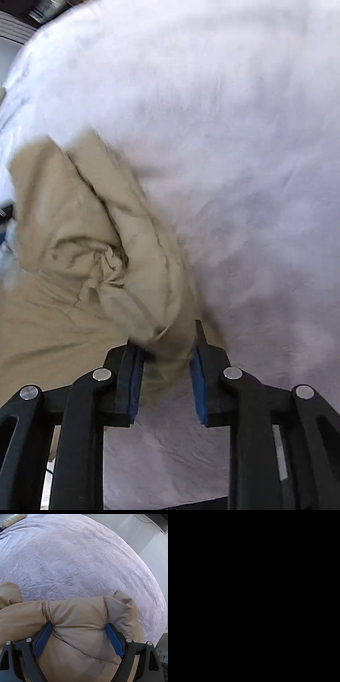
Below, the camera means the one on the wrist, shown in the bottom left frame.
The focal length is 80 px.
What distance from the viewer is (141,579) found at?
27.8 centimetres

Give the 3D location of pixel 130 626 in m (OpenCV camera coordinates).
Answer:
(0.076, 0.044, 0.108)

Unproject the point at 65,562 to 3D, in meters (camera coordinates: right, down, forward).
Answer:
(-0.055, -0.109, 0.226)

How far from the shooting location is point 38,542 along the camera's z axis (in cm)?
23.7

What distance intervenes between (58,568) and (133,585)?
268mm

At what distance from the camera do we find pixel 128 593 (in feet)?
0.815

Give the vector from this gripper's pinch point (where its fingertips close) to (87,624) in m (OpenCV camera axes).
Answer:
(0.015, 0.000, -0.007)

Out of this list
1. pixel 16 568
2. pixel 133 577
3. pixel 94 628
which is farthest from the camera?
pixel 133 577

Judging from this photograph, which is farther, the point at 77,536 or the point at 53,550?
the point at 77,536

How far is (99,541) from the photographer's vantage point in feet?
0.950

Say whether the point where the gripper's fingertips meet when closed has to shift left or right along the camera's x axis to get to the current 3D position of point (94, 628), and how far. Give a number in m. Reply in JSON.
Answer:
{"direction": "right", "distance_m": 0.026}

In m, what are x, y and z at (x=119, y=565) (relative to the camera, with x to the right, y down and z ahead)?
(0.138, -0.126, 0.269)

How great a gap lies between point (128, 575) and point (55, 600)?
26.9 cm

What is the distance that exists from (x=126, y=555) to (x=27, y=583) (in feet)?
1.357

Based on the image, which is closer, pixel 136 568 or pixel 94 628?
pixel 94 628

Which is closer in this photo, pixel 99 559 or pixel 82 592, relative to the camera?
pixel 82 592

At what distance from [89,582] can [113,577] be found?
0.093m

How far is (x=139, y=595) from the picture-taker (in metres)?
0.256

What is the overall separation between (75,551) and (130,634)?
0.941 feet

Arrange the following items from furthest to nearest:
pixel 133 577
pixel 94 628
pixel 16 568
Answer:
1. pixel 133 577
2. pixel 16 568
3. pixel 94 628

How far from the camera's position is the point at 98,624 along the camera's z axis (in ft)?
0.414

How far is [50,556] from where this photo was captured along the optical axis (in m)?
0.223

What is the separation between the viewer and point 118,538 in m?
0.336

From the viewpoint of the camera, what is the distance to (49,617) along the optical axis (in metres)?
0.116

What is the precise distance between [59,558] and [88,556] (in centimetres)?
9.8

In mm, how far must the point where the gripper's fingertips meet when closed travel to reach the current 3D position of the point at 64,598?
86
